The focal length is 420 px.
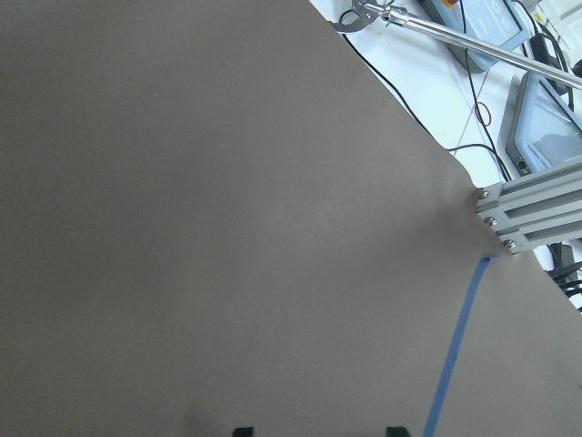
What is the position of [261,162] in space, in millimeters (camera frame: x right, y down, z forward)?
(-20, -39, 285)

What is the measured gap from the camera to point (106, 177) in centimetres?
22.7

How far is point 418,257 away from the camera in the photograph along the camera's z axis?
1.129ft

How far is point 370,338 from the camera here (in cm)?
29.6

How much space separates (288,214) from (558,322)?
0.334m

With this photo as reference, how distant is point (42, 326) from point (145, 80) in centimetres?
14.8

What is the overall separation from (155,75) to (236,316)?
154 millimetres

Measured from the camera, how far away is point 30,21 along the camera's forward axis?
0.742ft

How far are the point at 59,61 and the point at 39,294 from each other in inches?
4.95

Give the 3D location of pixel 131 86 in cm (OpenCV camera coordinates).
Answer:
(-9.4, -7.9, 24.8)

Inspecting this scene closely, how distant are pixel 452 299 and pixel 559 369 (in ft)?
0.539

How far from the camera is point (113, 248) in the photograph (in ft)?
0.721

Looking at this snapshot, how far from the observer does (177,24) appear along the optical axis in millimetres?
277

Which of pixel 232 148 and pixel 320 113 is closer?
pixel 232 148

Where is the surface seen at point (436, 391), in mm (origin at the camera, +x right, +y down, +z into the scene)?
(108, 127, 317)

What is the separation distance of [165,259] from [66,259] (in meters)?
0.049

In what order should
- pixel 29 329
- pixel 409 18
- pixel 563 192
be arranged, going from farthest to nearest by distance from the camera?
pixel 409 18 → pixel 563 192 → pixel 29 329

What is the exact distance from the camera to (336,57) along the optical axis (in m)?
0.353

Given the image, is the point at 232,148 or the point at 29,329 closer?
the point at 29,329

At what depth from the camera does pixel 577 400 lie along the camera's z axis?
41.9 centimetres

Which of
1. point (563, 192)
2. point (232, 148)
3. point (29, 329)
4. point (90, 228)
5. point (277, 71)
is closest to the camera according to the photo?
point (29, 329)

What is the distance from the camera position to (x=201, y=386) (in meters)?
0.226
